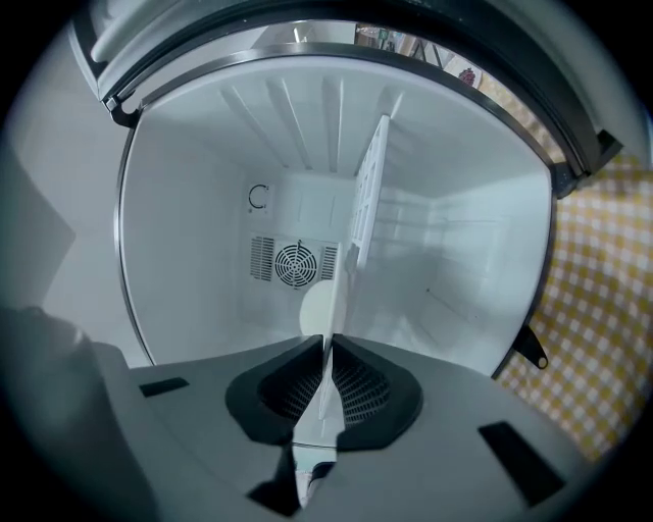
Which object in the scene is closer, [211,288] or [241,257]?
[211,288]

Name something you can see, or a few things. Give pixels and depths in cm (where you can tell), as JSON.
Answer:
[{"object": "fan grille", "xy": [296, 263], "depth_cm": 28.3}, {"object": "plate", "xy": [314, 306]}]

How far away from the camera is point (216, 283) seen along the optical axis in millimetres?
245

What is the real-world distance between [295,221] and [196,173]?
0.17 metres

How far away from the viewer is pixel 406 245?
27.2cm

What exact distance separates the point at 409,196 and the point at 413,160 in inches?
4.71

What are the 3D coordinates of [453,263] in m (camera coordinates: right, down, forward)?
(0.197, 0.004, 0.199)

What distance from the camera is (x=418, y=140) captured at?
10.8 cm

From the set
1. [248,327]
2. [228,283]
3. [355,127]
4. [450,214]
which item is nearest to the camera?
[355,127]

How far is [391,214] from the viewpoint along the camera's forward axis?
0.864 feet

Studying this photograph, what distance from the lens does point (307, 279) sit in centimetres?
28.8

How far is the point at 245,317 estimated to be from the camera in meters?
0.32

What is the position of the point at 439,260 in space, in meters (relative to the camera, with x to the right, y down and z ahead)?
(0.197, -0.001, 0.233)

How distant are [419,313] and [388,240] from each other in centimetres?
15.6

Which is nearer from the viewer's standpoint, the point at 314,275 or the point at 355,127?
the point at 355,127

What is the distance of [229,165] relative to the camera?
8.06 inches

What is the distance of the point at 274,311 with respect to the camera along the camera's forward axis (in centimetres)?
31.4

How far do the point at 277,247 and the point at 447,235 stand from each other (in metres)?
0.30
